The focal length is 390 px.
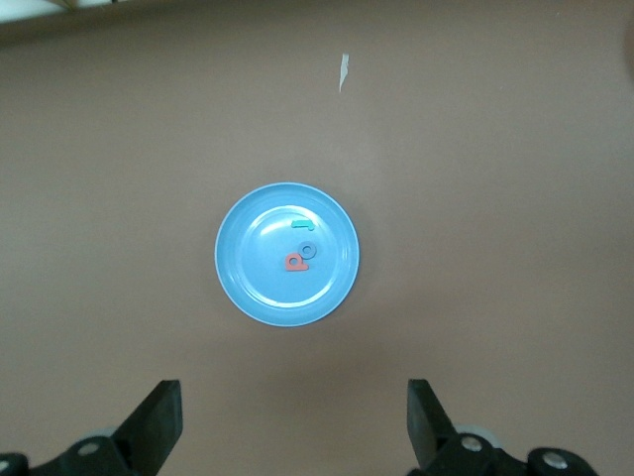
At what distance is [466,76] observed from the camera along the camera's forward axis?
0.550 meters

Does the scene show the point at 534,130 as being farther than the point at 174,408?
Yes

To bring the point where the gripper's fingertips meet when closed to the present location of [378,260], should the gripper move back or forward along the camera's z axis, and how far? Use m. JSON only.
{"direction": "forward", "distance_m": 0.385}

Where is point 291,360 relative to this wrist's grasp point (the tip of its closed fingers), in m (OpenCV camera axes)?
(-0.030, 0.106, 0.384)

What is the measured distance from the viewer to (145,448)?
119 millimetres

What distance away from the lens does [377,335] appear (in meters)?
0.550

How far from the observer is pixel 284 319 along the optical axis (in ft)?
1.751

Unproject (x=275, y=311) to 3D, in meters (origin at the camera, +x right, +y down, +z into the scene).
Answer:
(-0.062, 0.097, 0.537)

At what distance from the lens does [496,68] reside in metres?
0.550

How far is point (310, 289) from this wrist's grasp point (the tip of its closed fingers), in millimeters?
378

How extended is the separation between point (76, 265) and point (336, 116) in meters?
0.426

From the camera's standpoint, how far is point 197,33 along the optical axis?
21.37 inches

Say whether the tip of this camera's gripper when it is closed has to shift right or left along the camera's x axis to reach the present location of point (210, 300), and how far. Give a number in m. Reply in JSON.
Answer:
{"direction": "left", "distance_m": 0.146}

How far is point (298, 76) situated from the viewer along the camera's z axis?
0.545 metres

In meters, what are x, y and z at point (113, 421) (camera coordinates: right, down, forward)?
(-0.296, 0.257, 0.545)

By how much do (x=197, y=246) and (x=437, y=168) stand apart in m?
0.360

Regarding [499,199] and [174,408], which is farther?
[499,199]

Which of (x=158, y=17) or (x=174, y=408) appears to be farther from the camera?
(x=158, y=17)

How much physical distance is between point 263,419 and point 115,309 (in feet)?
0.863

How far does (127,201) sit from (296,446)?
0.426 meters

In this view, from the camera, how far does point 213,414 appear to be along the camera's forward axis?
21.53 inches

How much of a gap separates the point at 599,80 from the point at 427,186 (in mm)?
296

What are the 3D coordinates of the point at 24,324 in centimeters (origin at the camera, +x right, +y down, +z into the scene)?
(-42.2, 11.8, 54.2)

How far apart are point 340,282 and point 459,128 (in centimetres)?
27.9

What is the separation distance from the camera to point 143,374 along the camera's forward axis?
0.545 metres
